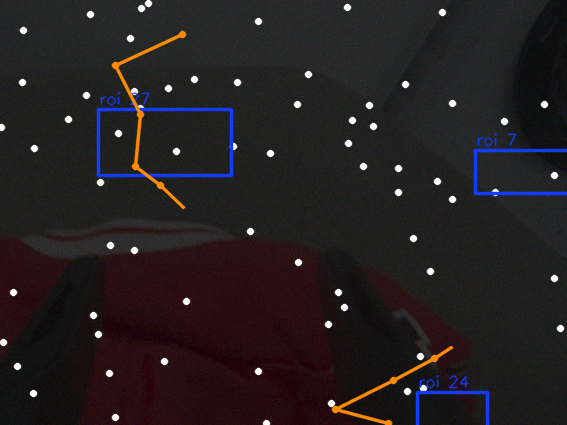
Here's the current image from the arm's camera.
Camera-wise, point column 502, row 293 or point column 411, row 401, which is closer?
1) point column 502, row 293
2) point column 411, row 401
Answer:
2
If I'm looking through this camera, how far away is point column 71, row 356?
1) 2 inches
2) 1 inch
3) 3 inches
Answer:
3
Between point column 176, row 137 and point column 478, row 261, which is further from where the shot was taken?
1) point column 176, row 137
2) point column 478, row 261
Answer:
2
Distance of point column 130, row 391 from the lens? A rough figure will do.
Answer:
6 inches
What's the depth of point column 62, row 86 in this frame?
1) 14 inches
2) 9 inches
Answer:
1
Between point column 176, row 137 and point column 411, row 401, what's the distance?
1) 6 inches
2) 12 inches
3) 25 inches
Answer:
2
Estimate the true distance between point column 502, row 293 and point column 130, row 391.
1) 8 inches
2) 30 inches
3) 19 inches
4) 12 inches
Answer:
4
